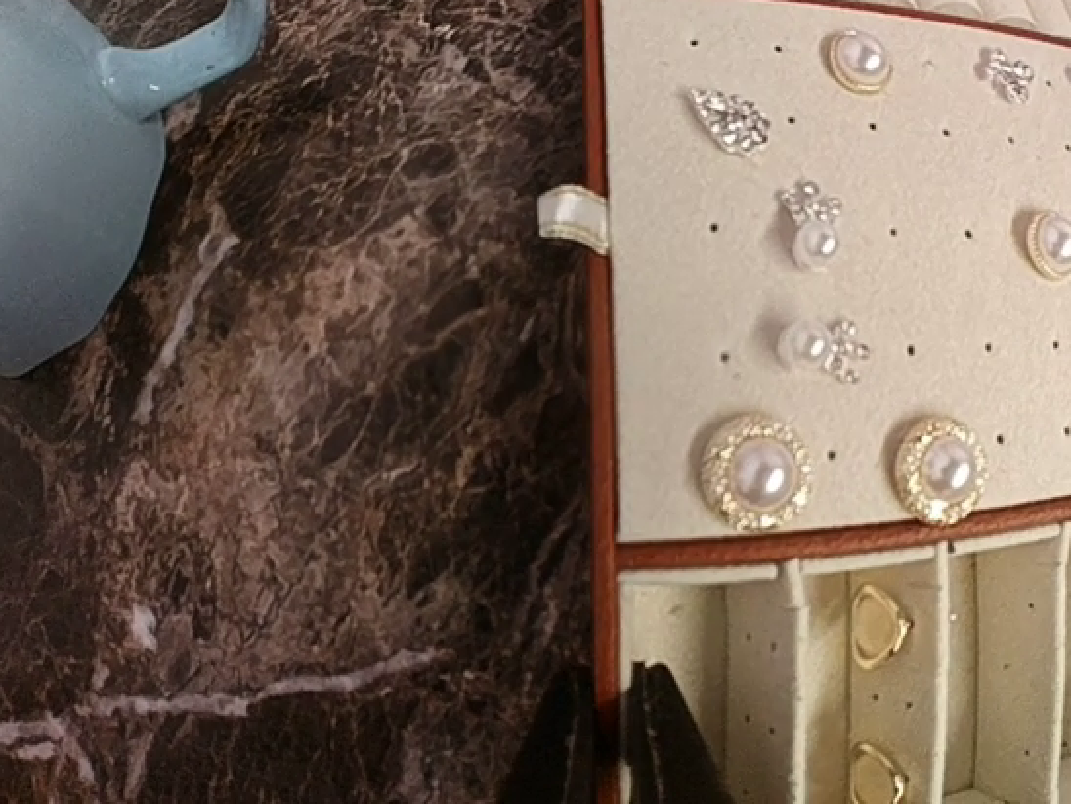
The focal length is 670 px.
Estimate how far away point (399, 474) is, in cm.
11.0
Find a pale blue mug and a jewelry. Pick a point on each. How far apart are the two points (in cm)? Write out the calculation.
Pale blue mug: pixel (77, 143), depth ≈ 9.3 cm
Jewelry: pixel (755, 462), depth ≈ 8.6 cm
Offset in the image plane ≈ 12.6 cm
Depth offset = 9.3 - 8.6 = 0.7 cm
Total distance = √(offset in the image plane² + depth offset²) = √(12.6² + 0.7²) = 12.6 cm
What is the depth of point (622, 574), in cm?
8.5
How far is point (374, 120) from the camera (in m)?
0.12
